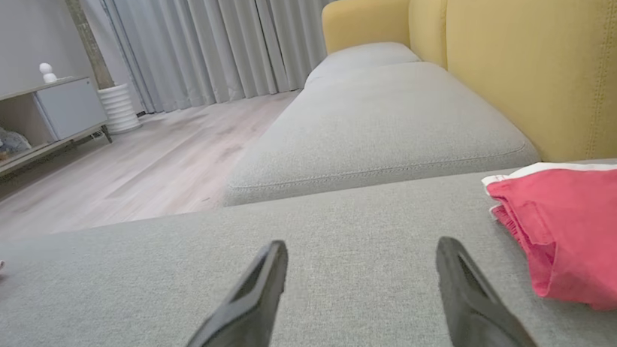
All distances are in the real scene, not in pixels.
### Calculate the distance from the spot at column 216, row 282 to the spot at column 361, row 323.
13 centimeters

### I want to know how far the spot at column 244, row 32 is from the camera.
365 centimeters

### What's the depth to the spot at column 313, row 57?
363 centimeters

